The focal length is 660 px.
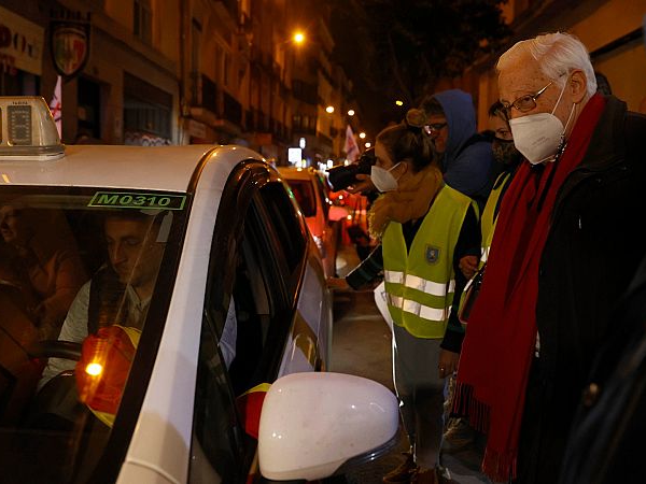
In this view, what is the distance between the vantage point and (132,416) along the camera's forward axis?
1.31m

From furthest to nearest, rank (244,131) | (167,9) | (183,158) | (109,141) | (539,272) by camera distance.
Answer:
(244,131) > (167,9) > (109,141) > (183,158) > (539,272)

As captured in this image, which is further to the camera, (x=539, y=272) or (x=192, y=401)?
(x=539, y=272)

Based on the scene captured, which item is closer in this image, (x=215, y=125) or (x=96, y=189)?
(x=96, y=189)

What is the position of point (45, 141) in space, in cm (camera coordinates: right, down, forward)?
(-84, -30, 201)

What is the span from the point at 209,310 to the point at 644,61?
10.5 meters

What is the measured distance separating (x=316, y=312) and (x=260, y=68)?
3658 centimetres

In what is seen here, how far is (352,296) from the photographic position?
9.12 metres

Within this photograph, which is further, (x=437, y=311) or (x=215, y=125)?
(x=215, y=125)

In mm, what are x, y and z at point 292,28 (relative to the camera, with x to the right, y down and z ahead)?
(-2418, -16898, 52474)

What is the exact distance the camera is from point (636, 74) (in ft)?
34.8

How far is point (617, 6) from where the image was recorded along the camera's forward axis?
37.4 feet

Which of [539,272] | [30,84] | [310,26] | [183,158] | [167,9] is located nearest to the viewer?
[539,272]

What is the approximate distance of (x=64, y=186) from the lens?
1888mm

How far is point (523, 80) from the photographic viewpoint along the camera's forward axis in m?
2.02

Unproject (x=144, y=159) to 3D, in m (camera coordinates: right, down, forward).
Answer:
(-0.55, -0.25, 2.04)

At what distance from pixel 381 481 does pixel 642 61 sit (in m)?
9.01

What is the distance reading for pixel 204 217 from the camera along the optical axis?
1.69m

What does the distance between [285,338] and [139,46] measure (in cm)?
1588

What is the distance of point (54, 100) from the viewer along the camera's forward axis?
460 inches

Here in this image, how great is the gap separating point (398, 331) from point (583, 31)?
39.5 feet

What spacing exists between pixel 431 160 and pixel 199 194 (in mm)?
1744

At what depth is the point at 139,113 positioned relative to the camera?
19651 millimetres
